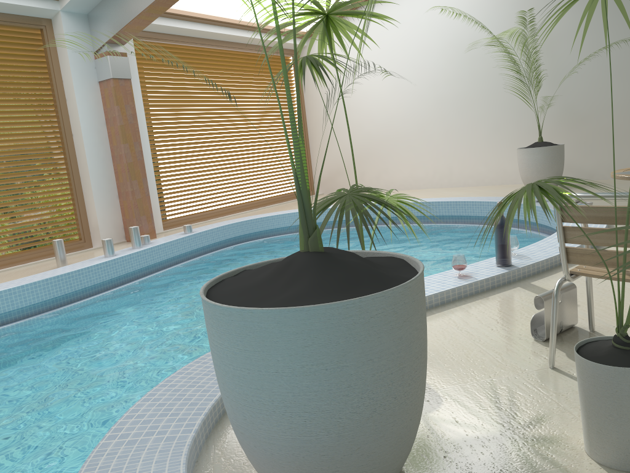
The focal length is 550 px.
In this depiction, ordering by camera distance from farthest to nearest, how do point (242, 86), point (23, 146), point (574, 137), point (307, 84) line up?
point (307, 84) > point (242, 86) > point (574, 137) > point (23, 146)

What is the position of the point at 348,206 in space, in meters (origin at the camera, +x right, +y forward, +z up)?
(0.13, 2.12, 0.12)

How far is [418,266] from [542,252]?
105 inches

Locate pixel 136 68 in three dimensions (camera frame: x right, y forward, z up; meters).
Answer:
(-2.56, 7.80, 2.41)

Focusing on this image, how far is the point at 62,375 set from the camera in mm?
3543

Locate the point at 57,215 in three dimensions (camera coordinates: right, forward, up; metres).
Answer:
(-7.59, 16.08, 0.63)

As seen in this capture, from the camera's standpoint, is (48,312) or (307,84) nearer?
(48,312)

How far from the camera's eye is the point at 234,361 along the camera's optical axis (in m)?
1.42

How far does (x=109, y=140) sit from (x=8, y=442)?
5.41 m

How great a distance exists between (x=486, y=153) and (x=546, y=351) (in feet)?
24.9

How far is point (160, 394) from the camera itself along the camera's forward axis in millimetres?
2268

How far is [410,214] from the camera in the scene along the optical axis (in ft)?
9.10

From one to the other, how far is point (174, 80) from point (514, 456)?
8.50 meters

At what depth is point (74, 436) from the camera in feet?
8.87

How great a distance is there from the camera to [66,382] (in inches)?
135

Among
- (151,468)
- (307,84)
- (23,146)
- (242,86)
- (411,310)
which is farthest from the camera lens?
(307,84)

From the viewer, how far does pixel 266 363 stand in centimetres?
136

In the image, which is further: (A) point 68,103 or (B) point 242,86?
(B) point 242,86

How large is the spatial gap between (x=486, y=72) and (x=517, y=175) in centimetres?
180

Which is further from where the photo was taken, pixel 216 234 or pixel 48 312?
pixel 216 234

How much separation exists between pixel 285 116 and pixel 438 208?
4.89 metres

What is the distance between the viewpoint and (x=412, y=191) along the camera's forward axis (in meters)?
10.2

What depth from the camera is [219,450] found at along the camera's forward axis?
76.1 inches
